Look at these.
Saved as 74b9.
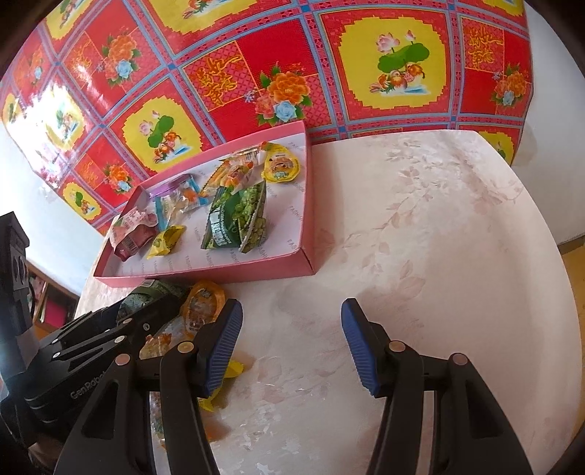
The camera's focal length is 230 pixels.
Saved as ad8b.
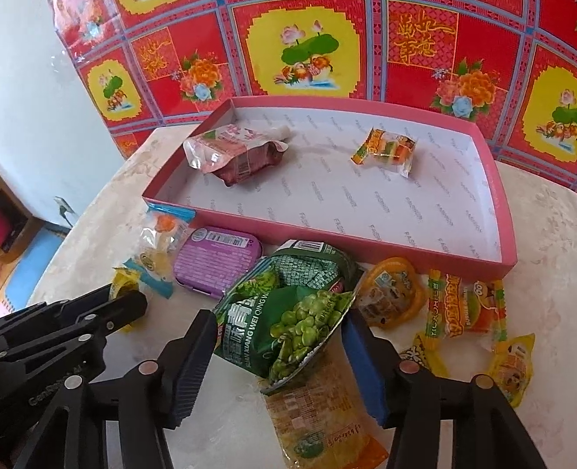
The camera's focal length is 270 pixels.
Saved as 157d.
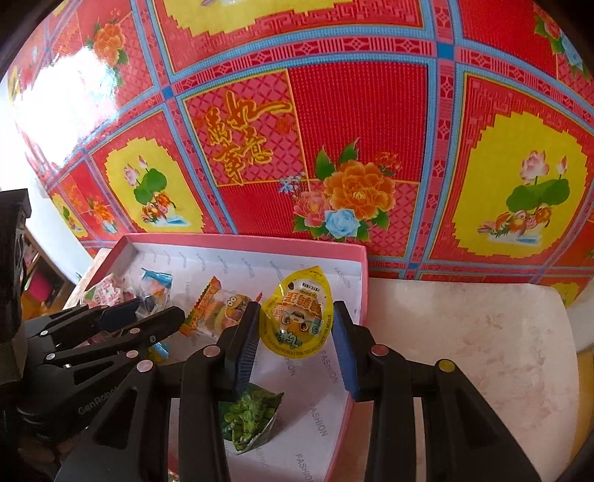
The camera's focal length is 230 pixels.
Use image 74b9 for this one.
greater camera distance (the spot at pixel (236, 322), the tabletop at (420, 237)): The tabletop at (420, 237).
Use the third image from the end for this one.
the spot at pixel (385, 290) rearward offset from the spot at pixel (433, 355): 3 centimetres.
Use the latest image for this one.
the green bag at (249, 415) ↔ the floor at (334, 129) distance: 15 centimetres.
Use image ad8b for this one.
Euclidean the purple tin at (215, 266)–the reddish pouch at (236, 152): 9 centimetres.
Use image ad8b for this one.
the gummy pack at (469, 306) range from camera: 12 centimetres.
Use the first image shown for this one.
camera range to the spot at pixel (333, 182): 20 centimetres.
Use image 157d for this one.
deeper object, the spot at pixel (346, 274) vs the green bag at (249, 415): The spot at pixel (346, 274).
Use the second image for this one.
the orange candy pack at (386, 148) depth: 21 centimetres.
